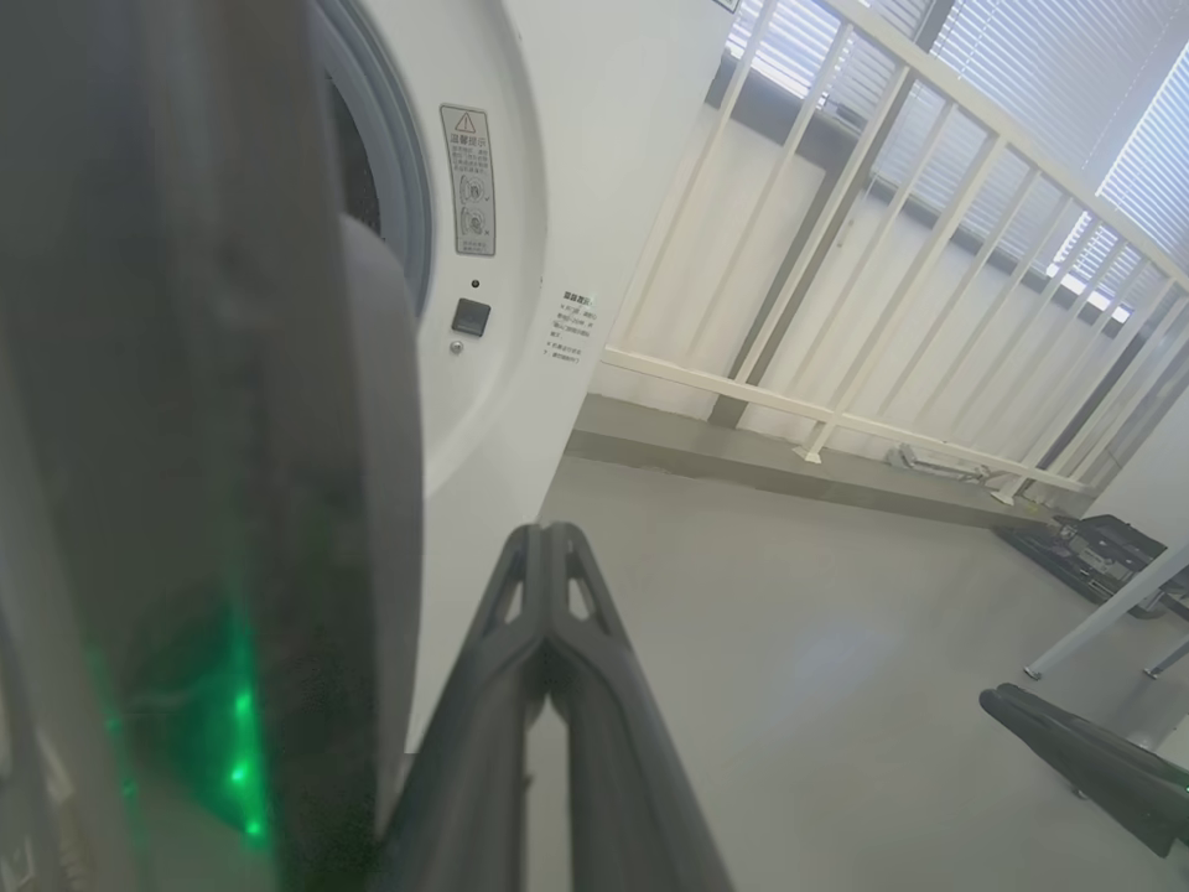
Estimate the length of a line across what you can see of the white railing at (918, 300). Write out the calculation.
True span ~ 75.1 cm
Edges: (853, 430), (1010, 117)
Span in the image = sqrt((1010 - 853)**2 + (430 - 117)**2) = 350 px
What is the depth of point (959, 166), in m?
1.30
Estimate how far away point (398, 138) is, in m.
0.34
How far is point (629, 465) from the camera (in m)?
1.46
